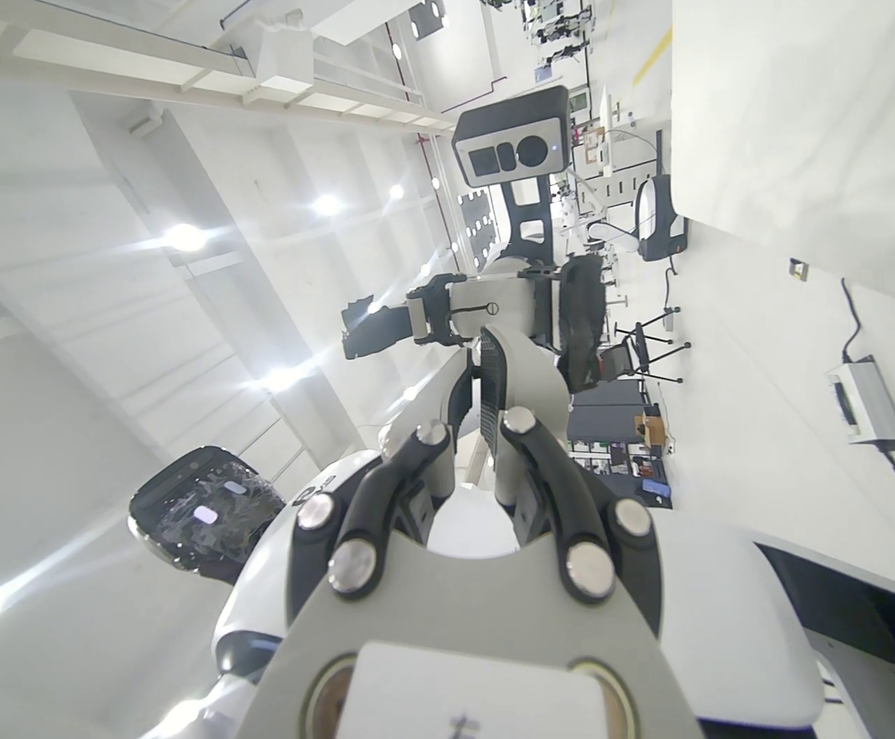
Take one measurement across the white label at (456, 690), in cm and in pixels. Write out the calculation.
True size ≈ 3.6 cm
Endpoints: (349, 690), (600, 690)
Apparent size = 600 - 349 = 251 px
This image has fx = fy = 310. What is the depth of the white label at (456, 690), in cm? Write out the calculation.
Distance = focal length · true size / apparent size = 310 · 3.6 / 251 = 4.4 cm
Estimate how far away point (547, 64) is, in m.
5.611
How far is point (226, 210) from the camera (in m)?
4.310
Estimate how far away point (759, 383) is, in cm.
173.1
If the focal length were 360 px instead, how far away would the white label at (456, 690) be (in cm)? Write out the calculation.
Distance = focal length · true size / apparent size = 360 · 3.6 / 251 = 5.2 cm
